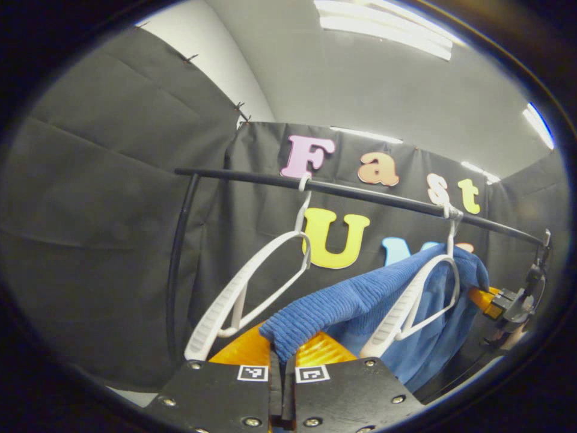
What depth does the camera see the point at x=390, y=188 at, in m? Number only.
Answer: 0.945
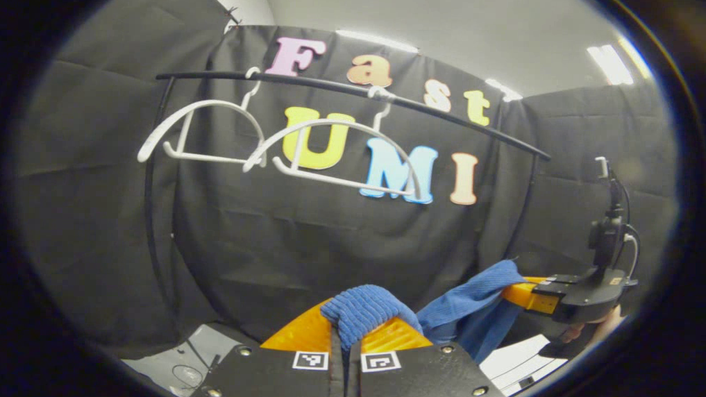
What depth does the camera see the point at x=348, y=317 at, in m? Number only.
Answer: 0.105
